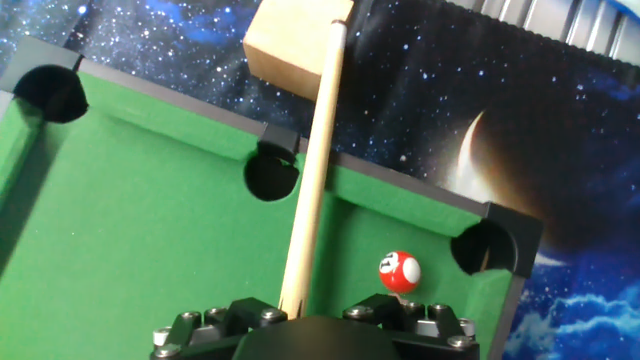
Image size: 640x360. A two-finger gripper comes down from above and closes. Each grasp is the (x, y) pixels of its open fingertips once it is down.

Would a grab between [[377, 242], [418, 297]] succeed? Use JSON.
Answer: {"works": true}

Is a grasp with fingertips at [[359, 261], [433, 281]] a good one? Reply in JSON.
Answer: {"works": true}

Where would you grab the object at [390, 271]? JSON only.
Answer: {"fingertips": [[385, 307], [406, 235]]}

